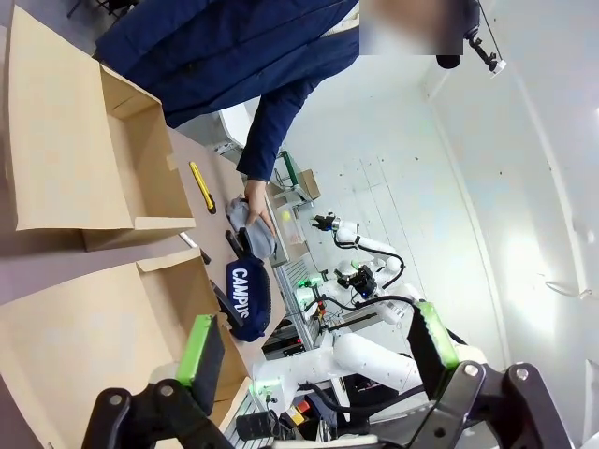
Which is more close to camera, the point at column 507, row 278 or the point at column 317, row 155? point at column 507, row 278
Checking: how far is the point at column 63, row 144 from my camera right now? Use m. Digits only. 0.27
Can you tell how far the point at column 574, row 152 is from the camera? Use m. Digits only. 1.49
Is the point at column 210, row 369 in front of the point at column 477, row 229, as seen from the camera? yes
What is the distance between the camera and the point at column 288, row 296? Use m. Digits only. 2.07
